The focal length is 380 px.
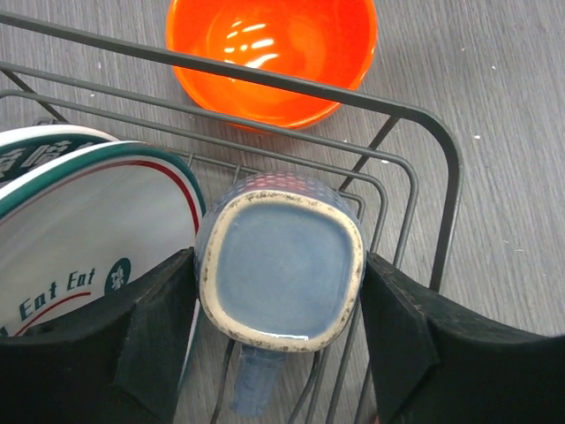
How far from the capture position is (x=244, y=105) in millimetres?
220

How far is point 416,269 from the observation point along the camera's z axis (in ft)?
0.79

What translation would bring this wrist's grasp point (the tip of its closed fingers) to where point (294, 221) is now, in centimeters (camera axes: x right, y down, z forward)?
(0.6, -1.6, -4.2)

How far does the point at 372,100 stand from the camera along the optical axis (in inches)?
5.42

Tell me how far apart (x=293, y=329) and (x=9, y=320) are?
0.08m

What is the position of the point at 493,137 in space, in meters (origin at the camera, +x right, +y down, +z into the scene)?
(0.138, -0.049, 0.249)

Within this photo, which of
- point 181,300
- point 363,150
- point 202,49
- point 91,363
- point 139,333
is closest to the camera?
point 91,363

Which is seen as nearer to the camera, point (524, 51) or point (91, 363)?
point (91, 363)

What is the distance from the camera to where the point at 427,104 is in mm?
253

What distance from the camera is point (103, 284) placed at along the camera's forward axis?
14.9 cm

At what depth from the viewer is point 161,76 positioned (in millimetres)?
261

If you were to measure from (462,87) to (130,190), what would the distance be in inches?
8.81

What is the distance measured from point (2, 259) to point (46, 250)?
0.66 inches

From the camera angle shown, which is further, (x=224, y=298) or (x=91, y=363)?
(x=224, y=298)

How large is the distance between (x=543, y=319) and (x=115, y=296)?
25.2 centimetres

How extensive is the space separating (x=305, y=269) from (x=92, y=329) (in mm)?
57

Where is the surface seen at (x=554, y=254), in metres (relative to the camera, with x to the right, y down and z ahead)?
(0.173, 0.027, 0.239)

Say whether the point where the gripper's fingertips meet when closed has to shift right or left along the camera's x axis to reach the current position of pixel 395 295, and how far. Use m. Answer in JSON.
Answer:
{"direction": "right", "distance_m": 0.033}

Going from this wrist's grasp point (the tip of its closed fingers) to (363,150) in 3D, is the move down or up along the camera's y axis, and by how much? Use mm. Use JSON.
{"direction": "up", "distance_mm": 46}

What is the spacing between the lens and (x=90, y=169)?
101mm

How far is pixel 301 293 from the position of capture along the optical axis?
0.360 ft

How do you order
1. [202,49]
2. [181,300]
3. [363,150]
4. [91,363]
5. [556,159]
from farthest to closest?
[556,159]
[202,49]
[363,150]
[181,300]
[91,363]

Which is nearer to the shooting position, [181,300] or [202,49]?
[181,300]

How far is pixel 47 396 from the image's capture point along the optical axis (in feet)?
0.19

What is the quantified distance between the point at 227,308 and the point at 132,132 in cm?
19.0

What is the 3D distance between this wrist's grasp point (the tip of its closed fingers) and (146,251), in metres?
0.06

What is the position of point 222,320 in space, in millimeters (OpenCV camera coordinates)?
(-17, 31, 109)
